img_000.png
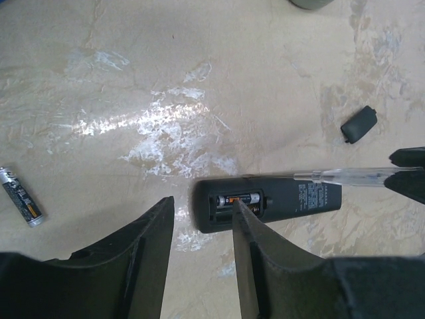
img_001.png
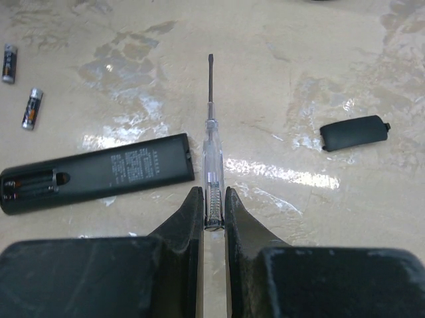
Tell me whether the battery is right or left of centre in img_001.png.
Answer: left
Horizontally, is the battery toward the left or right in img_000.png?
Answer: left
